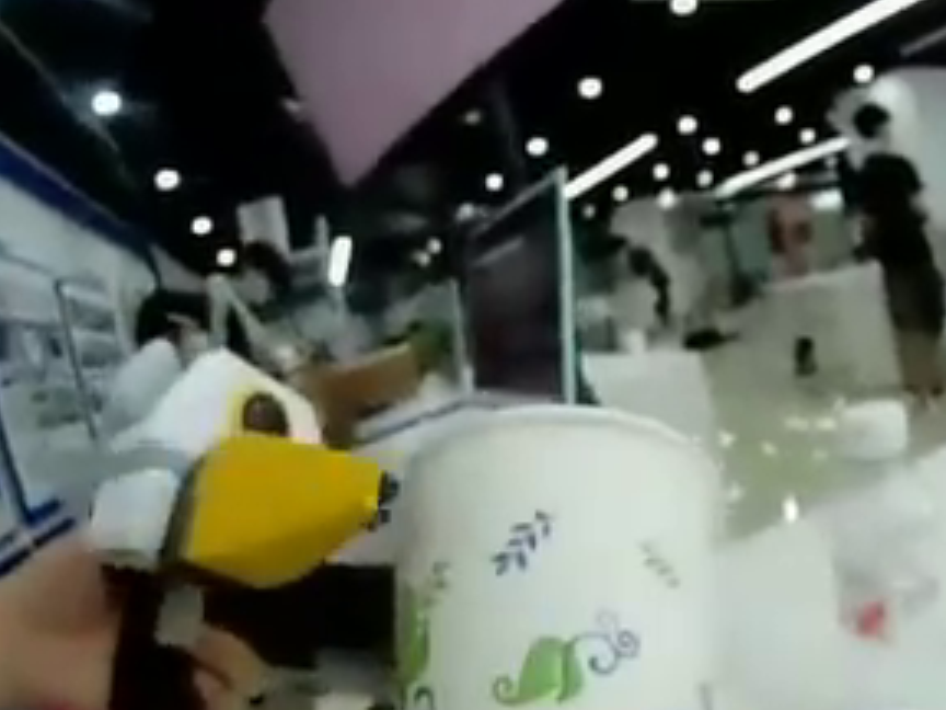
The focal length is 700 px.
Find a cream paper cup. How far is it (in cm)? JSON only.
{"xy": [553, 567], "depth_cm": 10.6}
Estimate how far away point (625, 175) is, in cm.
500.1
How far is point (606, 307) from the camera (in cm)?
524.9
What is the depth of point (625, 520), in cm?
11.2
